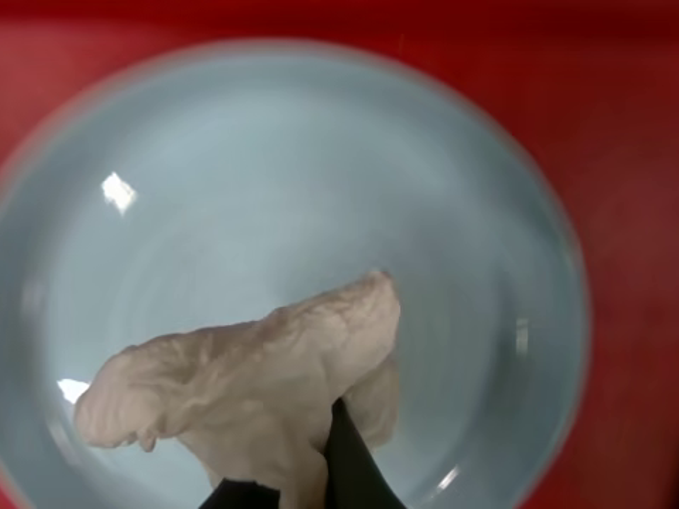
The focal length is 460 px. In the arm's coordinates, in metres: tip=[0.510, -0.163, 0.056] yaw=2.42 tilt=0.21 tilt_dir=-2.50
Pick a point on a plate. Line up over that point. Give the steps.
Plate: pixel (269, 167)
Spot straight below the gripper: (299, 321)
Offset right in the image ≈ -0.008 m
Offset up in the image ≈ 0.047 m
Image right, in the arm's axes = (cos(yaw), sin(yaw)) = (cos(2.42), sin(2.42)) = (-0.751, 0.661)
Image up, in the arm's axes = (-sin(yaw), cos(yaw)) = (-0.661, -0.751)
Move = offset right × image right + offset up × image up = -0.008 × (-0.751, 0.661) + 0.047 × (-0.661, -0.751) = (-0.025, -0.041) m
Target = tip + move = (0.510, -0.163) + (-0.025, -0.041) = (0.485, -0.204) m
Length of the move = √((-0.025)² + (-0.041)²) = 0.048 m
Already lined up (within 0.02 m)? 0.048 ≥ 0.02, so no
